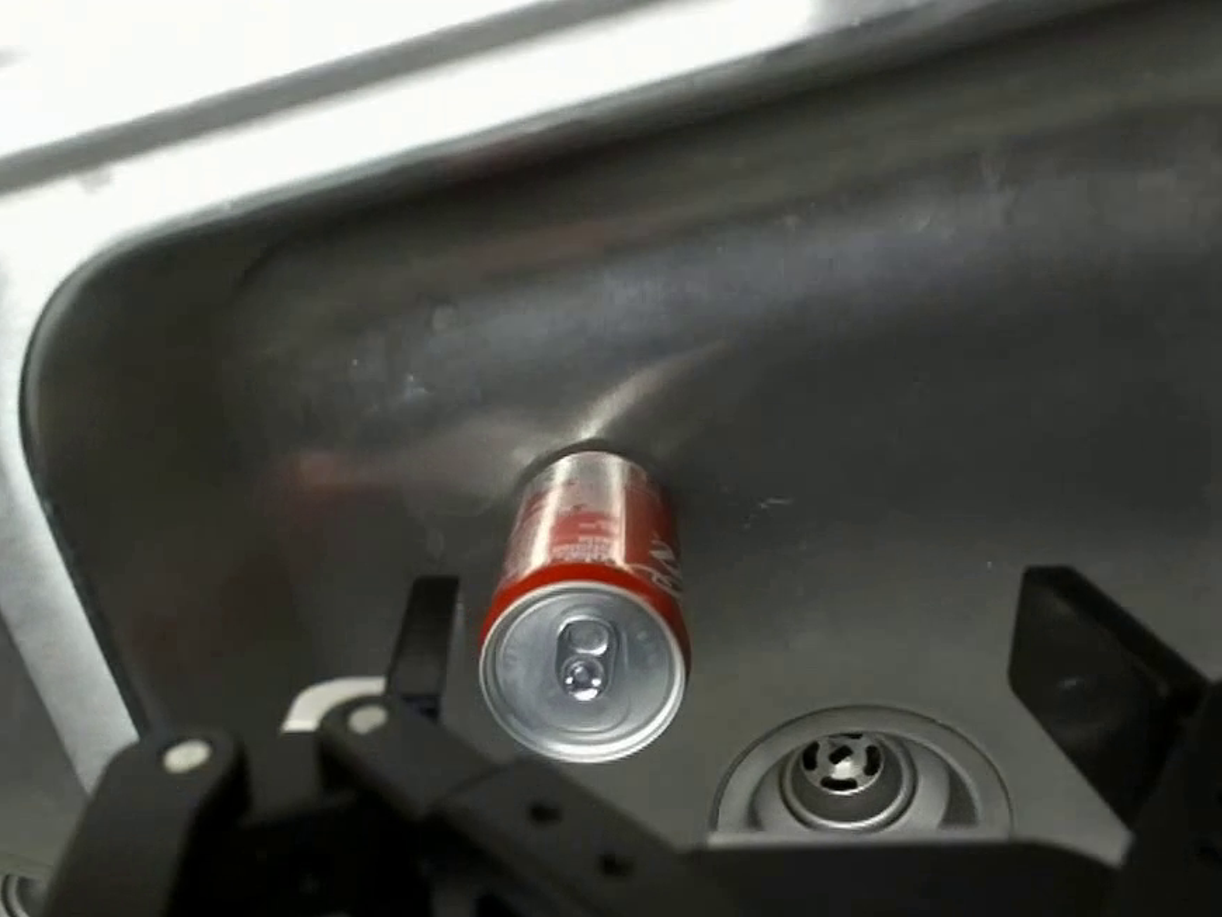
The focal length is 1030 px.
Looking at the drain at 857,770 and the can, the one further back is the drain.
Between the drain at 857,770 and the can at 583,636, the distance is 18.2 cm.
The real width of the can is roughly 5.0 cm.
